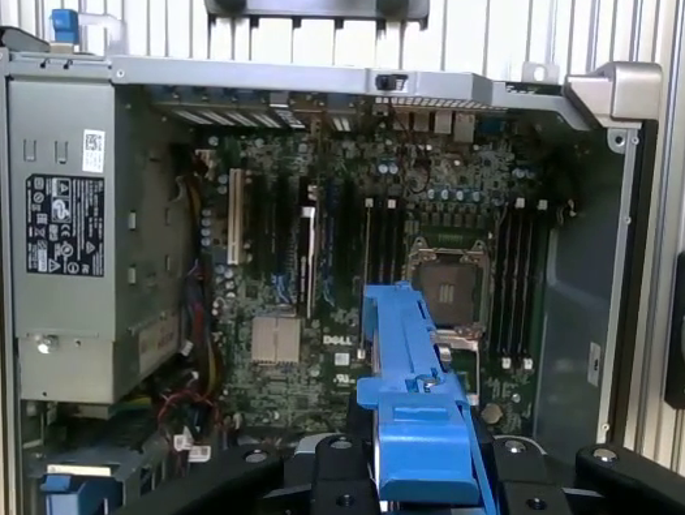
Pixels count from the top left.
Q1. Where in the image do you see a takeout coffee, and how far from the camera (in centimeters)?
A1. I don't see the takeout coffee anywhere in the frame.

Q2. Find the motherboard. Give the pixel, then the depth in centimeters.
A2. (343, 275), 48 cm

Q3. Compute the norm of the vector from point (499, 486) to point (209, 63). A rough figure will do.
A3. About 29 cm, straight-line.

Q4. At which pixel can you see any bare socket, and how far away, in centimeters?
A4. (446, 280), 48 cm

Q5. Locate a blue bracket and estimate the distance from the camera (centimeters).
A5. (426, 425), 11 cm

